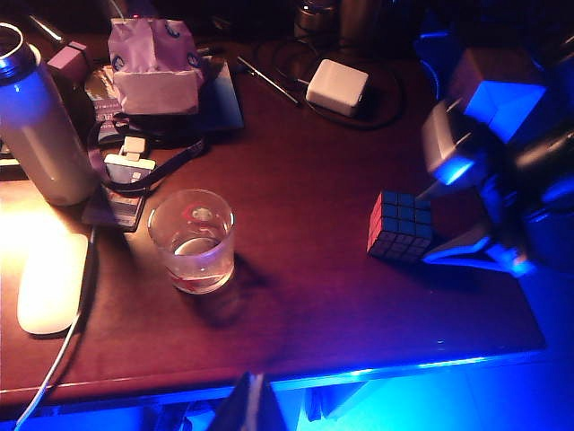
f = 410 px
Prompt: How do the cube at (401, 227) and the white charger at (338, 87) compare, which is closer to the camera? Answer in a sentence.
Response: That's the cube.

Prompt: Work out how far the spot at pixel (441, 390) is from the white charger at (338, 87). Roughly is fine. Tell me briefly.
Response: roughly 37 in

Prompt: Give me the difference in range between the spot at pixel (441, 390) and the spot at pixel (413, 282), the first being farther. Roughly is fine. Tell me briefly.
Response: Estimated 27 in.

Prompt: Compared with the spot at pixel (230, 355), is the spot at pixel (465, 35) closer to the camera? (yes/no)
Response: No.

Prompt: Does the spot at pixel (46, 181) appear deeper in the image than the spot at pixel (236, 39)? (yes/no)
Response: No.

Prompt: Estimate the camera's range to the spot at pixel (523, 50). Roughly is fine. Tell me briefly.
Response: Maybe 28 in.

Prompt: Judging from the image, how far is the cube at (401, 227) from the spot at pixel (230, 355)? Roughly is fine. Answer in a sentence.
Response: I get 9 in.

